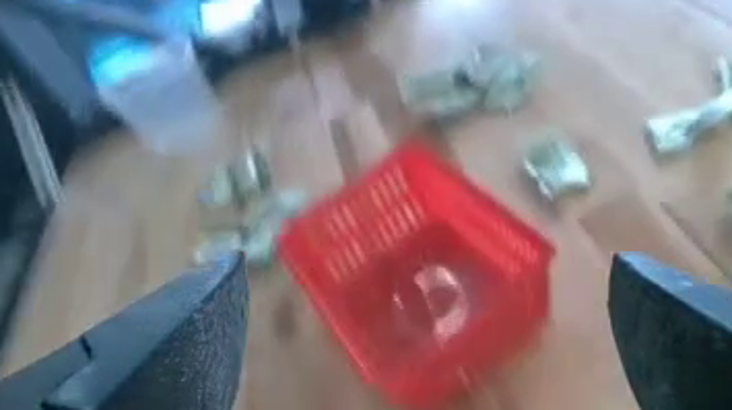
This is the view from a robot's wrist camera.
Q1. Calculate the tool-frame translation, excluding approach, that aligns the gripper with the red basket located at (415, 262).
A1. Right by 0.6in, down by 6.3in.

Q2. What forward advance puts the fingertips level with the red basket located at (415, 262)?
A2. 11.5in.

